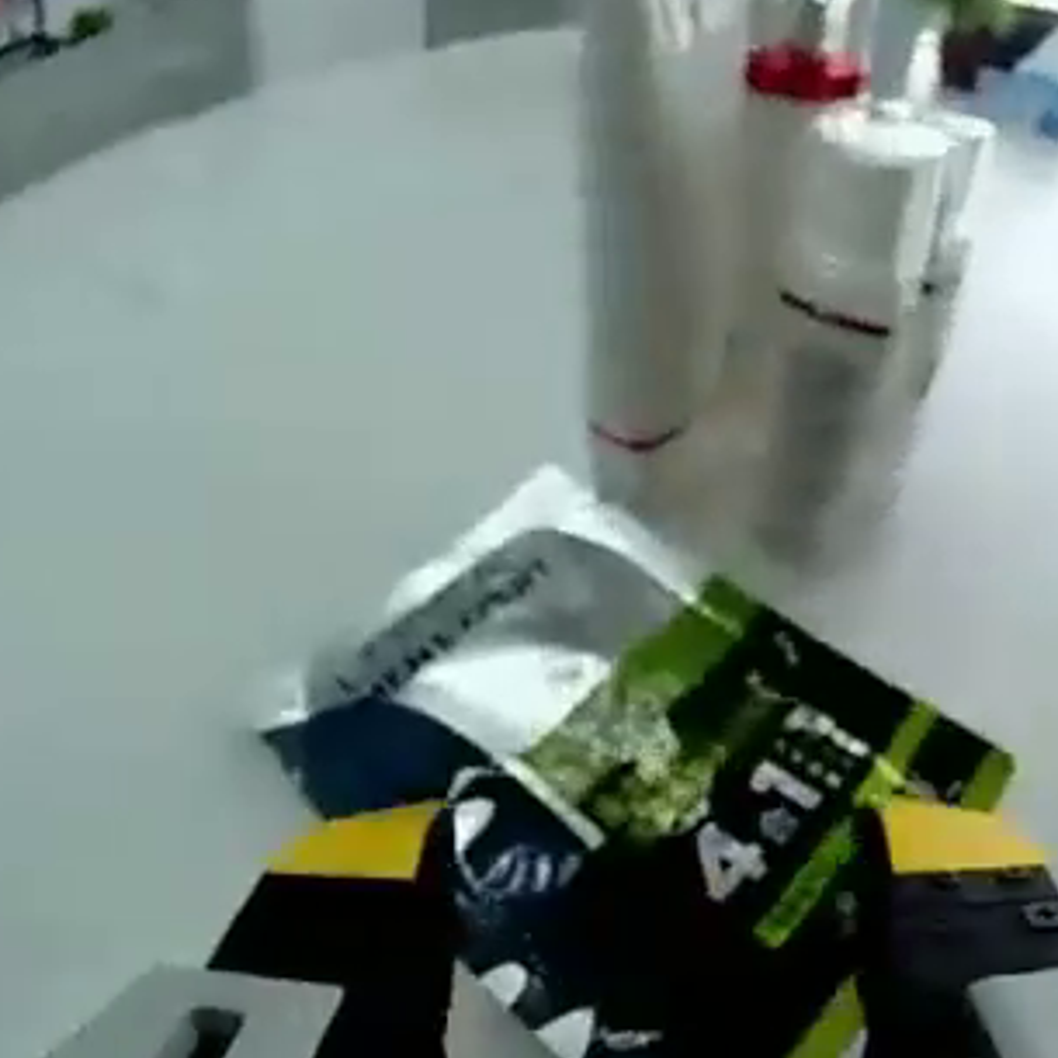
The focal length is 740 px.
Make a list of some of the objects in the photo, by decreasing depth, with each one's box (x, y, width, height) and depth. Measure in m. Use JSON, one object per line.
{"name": "white cosmetic bottle", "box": [753, 108, 197, 461], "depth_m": 0.166}
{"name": "white cosmetic bottle", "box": [902, 108, 94, 294], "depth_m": 0.152}

